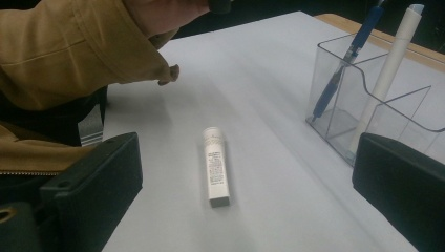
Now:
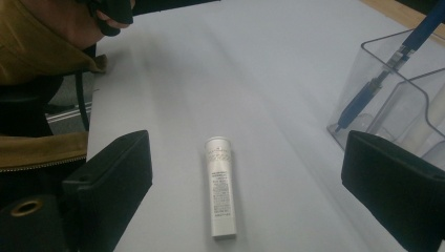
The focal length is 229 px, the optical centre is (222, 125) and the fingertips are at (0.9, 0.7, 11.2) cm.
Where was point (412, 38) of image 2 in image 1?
[357, 38]
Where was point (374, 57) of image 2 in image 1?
[332, 54]
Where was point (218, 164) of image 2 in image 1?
[213, 147]
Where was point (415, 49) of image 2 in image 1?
[360, 47]
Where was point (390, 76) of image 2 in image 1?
[346, 68]
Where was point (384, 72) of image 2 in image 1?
[342, 67]
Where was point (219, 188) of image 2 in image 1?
[214, 164]
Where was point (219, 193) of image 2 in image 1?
[214, 168]
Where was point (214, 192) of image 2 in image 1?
[210, 167]
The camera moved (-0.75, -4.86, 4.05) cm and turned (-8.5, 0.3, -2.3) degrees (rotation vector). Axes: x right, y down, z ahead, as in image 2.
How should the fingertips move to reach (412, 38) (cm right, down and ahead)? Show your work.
In image 1: (357, 38)
Lens distortion: small
With the camera's turn undone = (357, 38) rotated by (8.5, -0.3, 2.3) degrees = (369, 3)
Parallax in x = 369 − 412 = -43 px
Pixels from centre = 369 − 222 = 147 px
Depth = (focal length × move right − pixels from centre × move ahead) ÷ parallax = (229 × (-0.75) − 147 × 4.05) ÷ (-43) = (-171.75 − 595.35) ÷ (-43) = -767.1 ÷ (-43) = 17.8 cm
Right of the camera ≈ 15.0 cm
Down from the camera ≈ -6.9 cm
Offset = (right, down, depth) − fingertips = (15.0, -6.9, 17.8) − (0.9, 0.7, 11.2) = (14.1, -7.6, 6.6) cm
Between the fingers? no
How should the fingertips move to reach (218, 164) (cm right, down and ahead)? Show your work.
In image 1: (213, 147)
Lens distortion: small
With the camera's turn undone = (213, 147) rotated by (8.5, -0.3, 2.3) degrees = (212, 113)
Parallax in y = 113 − 164 = -51 px
Pixels from centre = 113 − 125 = -12 px
Depth = (focal length × move down − pixels from centre × move ahead) ÷ parallax = (229 × (-4.86) − (-12) × 4.05) ÷ (-51) = (-1112.94 − (-48.6)) ÷ (-51) = -1064.34 ÷ (-51) = 20.9 cm
Right of the camera = (x − centre x) × depth ÷ focal length = (218 − 222) × 20.9 ÷ 229 = -0.4 cm
Down from the camera = (y − centre y) × depth ÷ focal length = (164 − 125) × 20.9 ÷ 229 = 3.6 cm
Offset = (right, down, depth) − fingertips = (-0.4, 3.6, 20.9) − (0.9, 0.7, 11.2) = (-1.3, 2.9, 9.7) cm
Between the fingers? no
